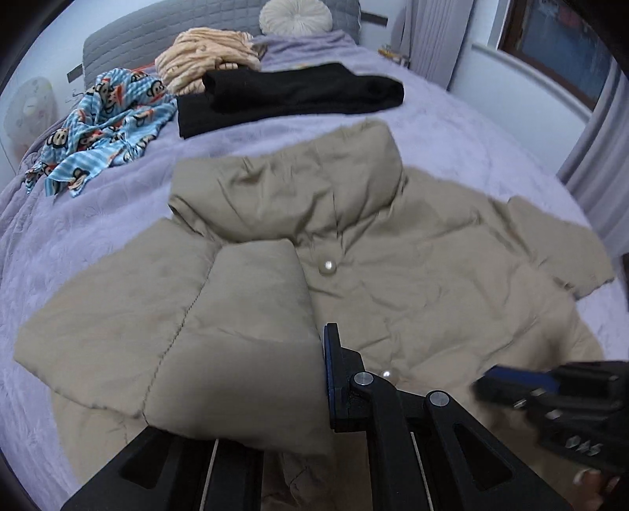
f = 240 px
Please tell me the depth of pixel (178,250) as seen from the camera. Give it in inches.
6.5 in
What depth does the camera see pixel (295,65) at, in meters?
0.593 m
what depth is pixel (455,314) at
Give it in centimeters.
16.6 cm
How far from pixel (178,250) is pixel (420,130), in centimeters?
45.3 cm
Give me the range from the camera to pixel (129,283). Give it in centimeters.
13.9 cm
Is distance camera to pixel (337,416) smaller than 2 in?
no
